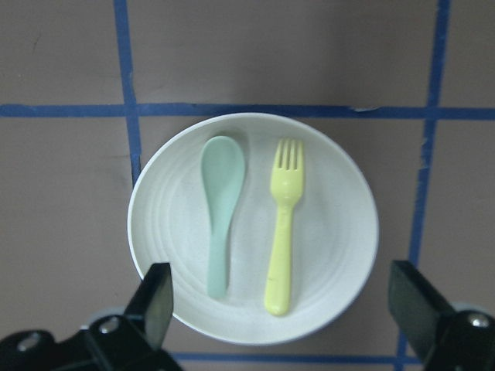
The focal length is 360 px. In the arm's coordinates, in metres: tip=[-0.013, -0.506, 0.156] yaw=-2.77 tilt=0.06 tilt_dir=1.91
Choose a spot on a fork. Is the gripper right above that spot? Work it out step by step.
Fork: at (288, 173)
Where the gripper would land: (272, 189)
Offset right in the image ≈ 0.012 m
Offset up in the image ≈ 0.012 m
Image right, in the arm's axes = (cos(yaw), sin(yaw)) = (cos(-2.77), sin(-2.77)) = (-0.932, -0.363)
Image up, in the arm's axes = (-sin(yaw), cos(yaw)) = (0.363, -0.932)
Move = offset right × image right + offset up × image up = 0.012 × (-0.932, -0.363) + 0.012 × (0.363, -0.932) = (-0.007, -0.016) m
New position = tip + move = (-0.013, -0.506) + (-0.007, -0.016) = (-0.020, -0.522) m
Distance to move = √((-0.007)² + (-0.016)²) = 0.017 m
Lined up (within 0.02 m)? 0.017 < 0.02, so yes
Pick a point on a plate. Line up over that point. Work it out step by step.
Plate: at (336, 219)
Where the gripper would land: (272, 189)
Offset right in the image ≈ 0.056 m
Offset up in the image ≈ -0.036 m
Image right, in the arm's axes = (cos(yaw), sin(yaw)) = (cos(-2.77), sin(-2.77)) = (-0.932, -0.363)
Image up, in the arm's axes = (-sin(yaw), cos(yaw)) = (0.363, -0.932)
Move = offset right × image right + offset up × image up = 0.056 × (-0.932, -0.363) + (-0.036) × (0.363, -0.932) = (-0.065, 0.013) m
New position = tip + move = (-0.013, -0.506) + (-0.065, 0.013) = (-0.078, -0.493) m
Distance to move = √((-0.065)² + 0.013²) = 0.066 m
Already lined up (within 0.02 m)? 0.066 ≥ 0.02, so no
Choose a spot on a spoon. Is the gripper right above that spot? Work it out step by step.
Spoon: at (222, 158)
Where the gripper would land: (272, 189)
Offset right in the image ≈ -0.039 m
Offset up in the image ≈ 0.026 m
Image right, in the arm's axes = (cos(yaw), sin(yaw)) = (cos(-2.77), sin(-2.77)) = (-0.932, -0.363)
Image up, in the arm's axes = (-sin(yaw), cos(yaw)) = (0.363, -0.932)
Move = offset right × image right + offset up × image up = -0.039 × (-0.932, -0.363) + 0.026 × (0.363, -0.932) = (0.046, -0.010) m
New position = tip + move = (-0.013, -0.506) + (0.046, -0.010) = (0.033, -0.516) m
Distance to move = √(0.046² + (-0.010)²) = 0.047 m
Lined up (within 0.02 m)? 0.047 ≥ 0.02, so no
